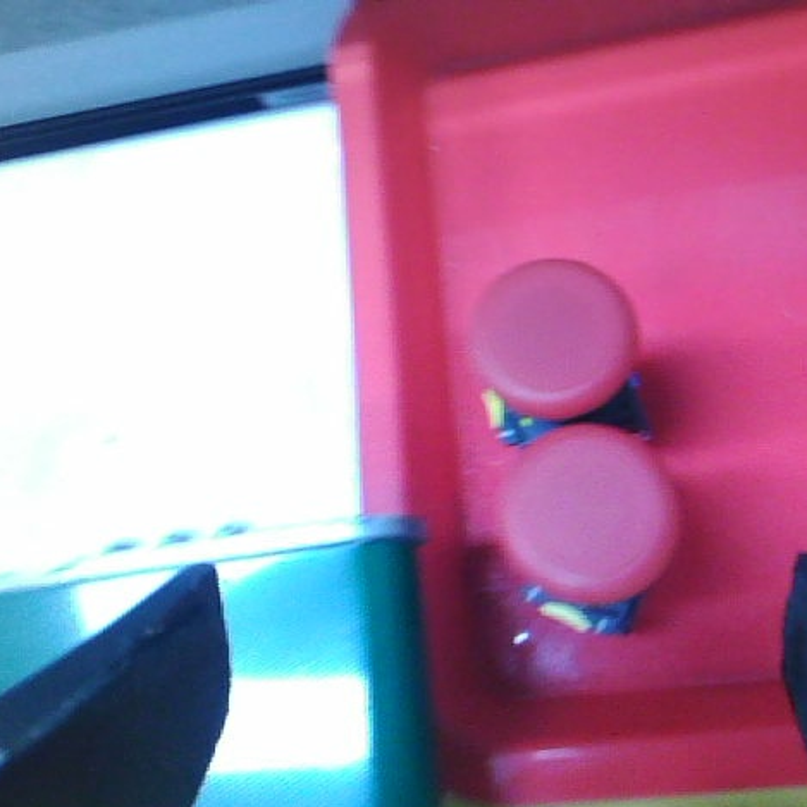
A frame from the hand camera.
Query: If the photo were rotated 360 degrees, which side would the red cap at (x=553, y=334) end up on, right or left?
Result: right
Query: A crop window starts centred on the image; to move it farther from the red cap at (x=553, y=334), should it slide right or left?
Result: left
